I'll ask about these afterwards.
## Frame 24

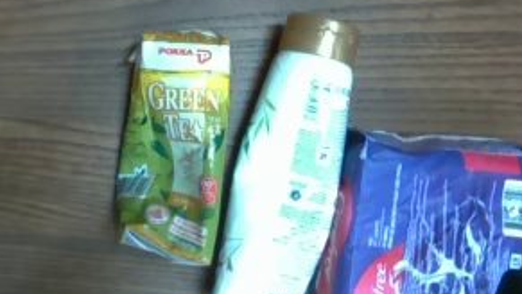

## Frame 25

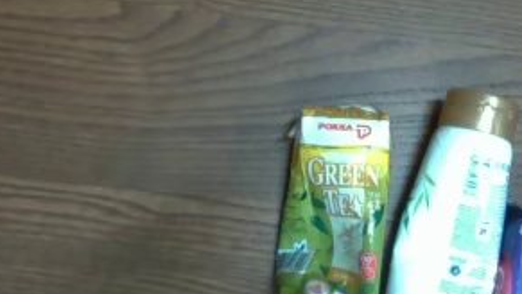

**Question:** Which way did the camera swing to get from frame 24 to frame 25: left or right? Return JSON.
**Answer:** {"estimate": "left"}

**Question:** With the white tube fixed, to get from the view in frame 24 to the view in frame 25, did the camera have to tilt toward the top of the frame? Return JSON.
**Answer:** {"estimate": "yes"}

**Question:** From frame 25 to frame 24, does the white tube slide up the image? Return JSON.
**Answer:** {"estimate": "yes"}

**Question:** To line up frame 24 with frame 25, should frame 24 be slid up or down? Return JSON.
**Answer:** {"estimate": "down"}

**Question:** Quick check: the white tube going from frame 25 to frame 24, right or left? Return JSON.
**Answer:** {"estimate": "left"}

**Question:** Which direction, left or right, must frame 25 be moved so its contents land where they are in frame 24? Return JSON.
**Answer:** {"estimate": "left"}

